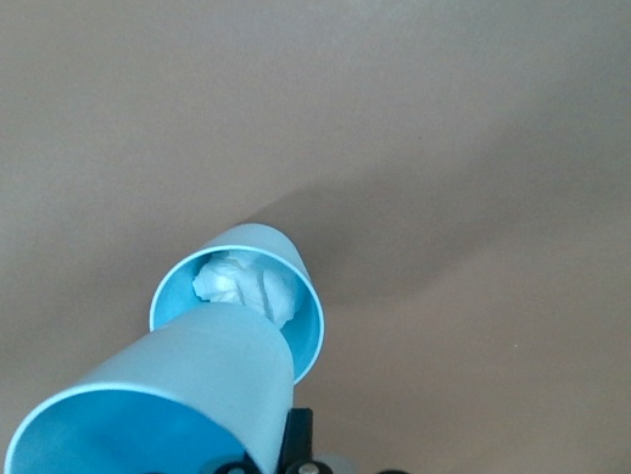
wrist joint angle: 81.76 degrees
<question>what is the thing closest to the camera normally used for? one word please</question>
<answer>drinking</answer>
<question>I need to know: is point (60,54) over 50 centimeters from the camera? Yes or no?</question>
<answer>no</answer>
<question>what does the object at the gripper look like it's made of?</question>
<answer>it looks like it's made of plastic.</answer>
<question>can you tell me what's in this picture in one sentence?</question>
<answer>a gripper is holding a light blue cup in front of another light blue cup with something white and crumpled inside, over a plain brownish-grey surface.</answer>
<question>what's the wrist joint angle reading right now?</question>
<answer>the wrist joint angle reads 81.76 degrees.</answer>
